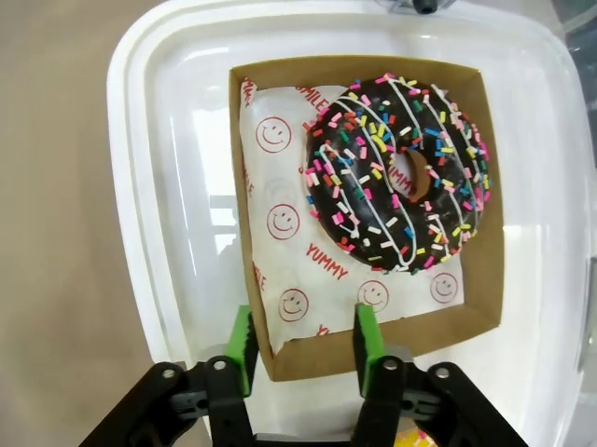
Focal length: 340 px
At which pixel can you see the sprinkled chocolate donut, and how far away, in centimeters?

x=359, y=168, 13 centimeters

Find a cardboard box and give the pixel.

x=238, y=186

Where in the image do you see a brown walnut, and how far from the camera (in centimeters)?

This photo doesn't show any brown walnut.

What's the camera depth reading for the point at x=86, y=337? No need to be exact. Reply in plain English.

It's 16 centimeters away.

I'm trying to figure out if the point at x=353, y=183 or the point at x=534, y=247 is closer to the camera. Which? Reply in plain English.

That's the point at x=353, y=183.

